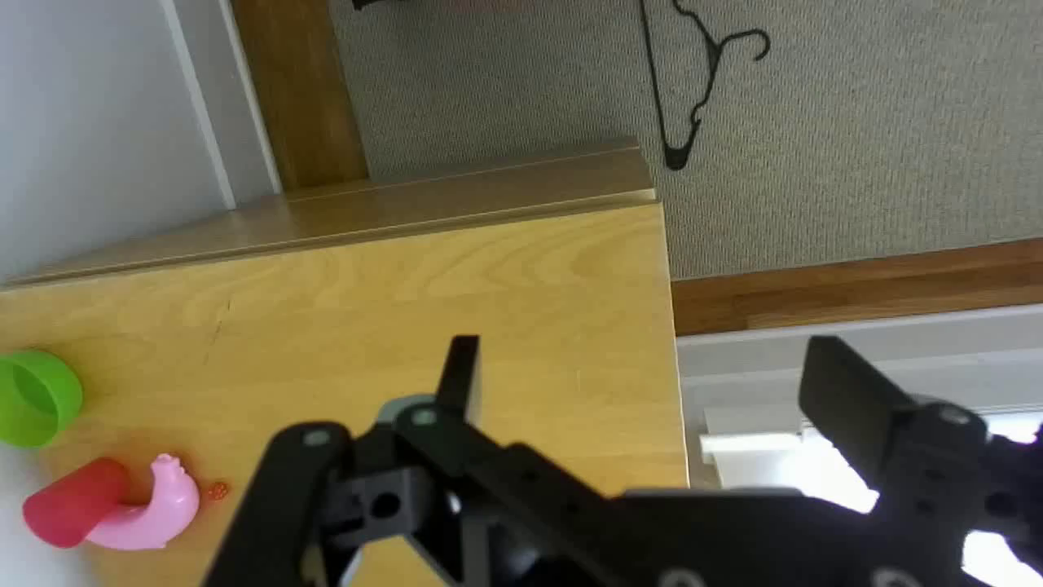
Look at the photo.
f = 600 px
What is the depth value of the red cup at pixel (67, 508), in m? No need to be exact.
Around 0.67 m.
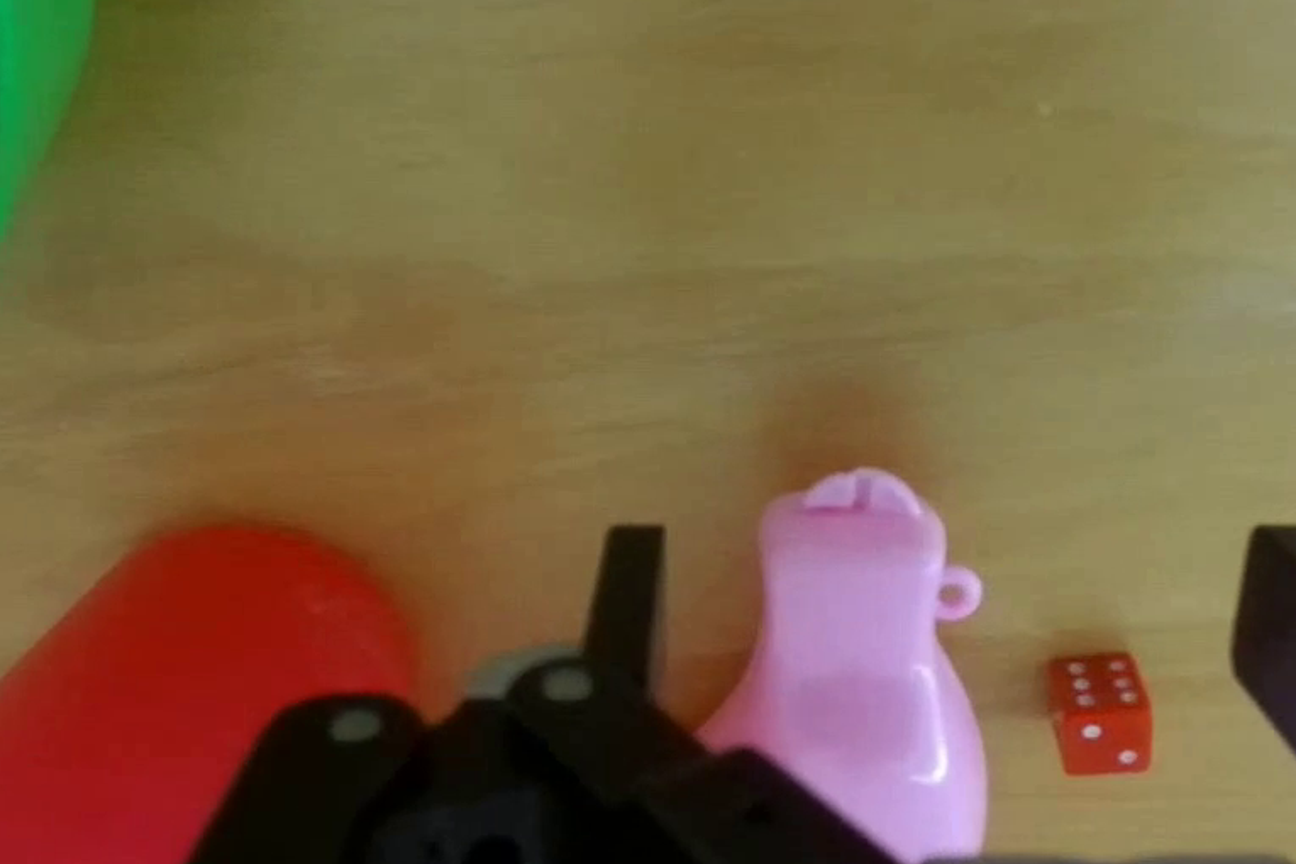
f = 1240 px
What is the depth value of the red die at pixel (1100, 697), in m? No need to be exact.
Around 0.22 m.
